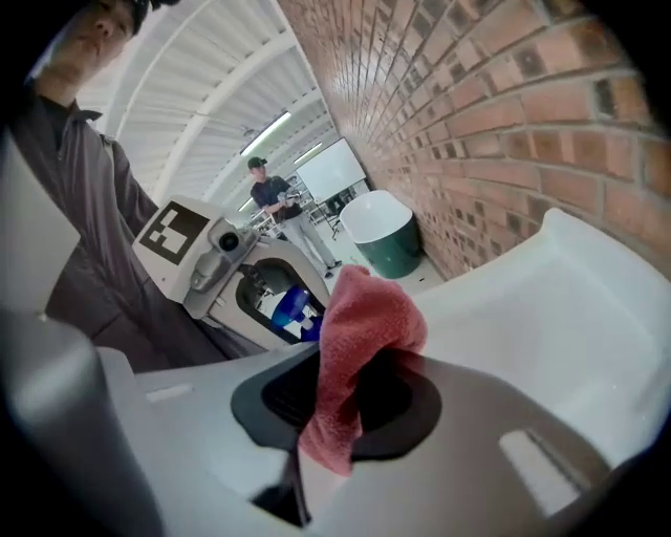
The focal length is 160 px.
Operator: Where along the depth axis is the point at (235, 143), counting from the camera, in cm? No need to be exact.
Robot: 249
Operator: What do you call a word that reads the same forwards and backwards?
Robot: A word that reads the same in both directions is called a palindrome.
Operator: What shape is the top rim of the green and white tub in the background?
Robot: Roughly oval
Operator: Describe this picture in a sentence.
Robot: A wide-angle view from a gripper shows a pinkish-red cloth in front of a white basin-like surface, with two people, a device with a black-and-white marker and a green and white tub in a room with a brick wall.
Operator: If I'm looking through this camera, how far away is the point at (232, 137), in cm? No need to be exact.
Robot: 228
Operator: I'm trying to tell which is farther from the camera, the point at (463, 179) or the red cloth @ (361, 325).
Robot: point at (463, 179)
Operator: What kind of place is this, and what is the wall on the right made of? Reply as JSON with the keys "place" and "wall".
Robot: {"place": "indoor room with a white curved ceiling", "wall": "brick"}
